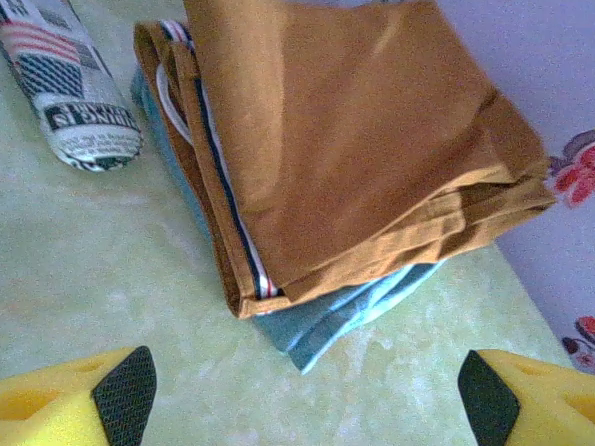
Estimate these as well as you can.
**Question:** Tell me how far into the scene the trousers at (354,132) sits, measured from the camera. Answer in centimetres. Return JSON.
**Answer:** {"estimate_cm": 30.0}

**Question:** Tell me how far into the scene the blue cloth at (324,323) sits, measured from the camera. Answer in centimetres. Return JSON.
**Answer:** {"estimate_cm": 26.3}

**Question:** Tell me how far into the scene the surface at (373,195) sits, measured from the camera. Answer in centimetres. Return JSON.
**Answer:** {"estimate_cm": 27.8}

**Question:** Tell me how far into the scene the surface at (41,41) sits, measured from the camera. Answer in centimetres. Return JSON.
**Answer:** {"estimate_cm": 24.8}

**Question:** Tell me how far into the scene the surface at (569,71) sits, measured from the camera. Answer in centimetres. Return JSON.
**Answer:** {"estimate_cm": 45.2}

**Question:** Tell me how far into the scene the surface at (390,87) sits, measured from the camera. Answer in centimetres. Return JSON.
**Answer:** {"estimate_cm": 33.8}

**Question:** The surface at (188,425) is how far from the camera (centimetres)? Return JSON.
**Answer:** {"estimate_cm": 22.6}

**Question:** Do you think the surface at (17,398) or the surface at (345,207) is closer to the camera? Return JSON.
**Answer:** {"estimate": "surface at (17,398)"}

